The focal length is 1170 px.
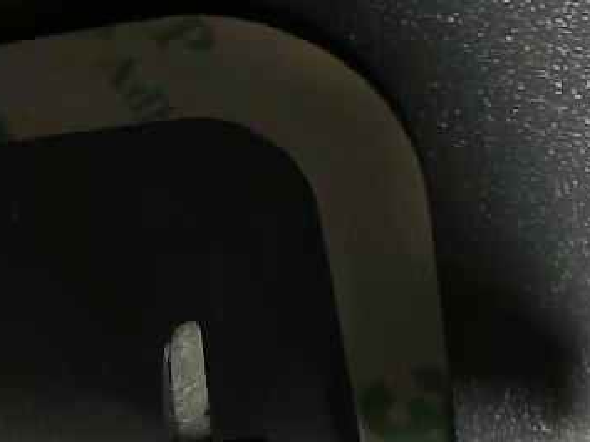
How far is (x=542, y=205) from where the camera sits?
0.12 m

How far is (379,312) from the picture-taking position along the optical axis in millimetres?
128

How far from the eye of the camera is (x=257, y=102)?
4.66 inches

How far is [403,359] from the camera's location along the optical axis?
131mm

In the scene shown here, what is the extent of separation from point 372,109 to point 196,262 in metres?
0.03

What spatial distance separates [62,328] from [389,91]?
1.90 inches

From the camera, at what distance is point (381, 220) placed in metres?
0.12

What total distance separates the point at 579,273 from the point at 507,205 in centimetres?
1.2

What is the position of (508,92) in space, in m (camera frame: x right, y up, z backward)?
(0.022, 0.013, -0.117)

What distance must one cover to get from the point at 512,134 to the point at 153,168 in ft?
0.12

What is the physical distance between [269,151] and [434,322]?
1.06 inches

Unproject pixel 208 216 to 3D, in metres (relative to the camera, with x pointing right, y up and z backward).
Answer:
(-0.009, 0.000, -0.126)

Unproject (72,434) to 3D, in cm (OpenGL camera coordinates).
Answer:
(-2.9, -2.7, -14.3)

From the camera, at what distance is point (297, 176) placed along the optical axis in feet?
0.40

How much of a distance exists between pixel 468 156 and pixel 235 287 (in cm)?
3.0

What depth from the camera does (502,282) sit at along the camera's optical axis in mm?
128

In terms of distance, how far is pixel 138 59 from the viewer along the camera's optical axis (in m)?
0.12

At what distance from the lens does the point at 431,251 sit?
125mm
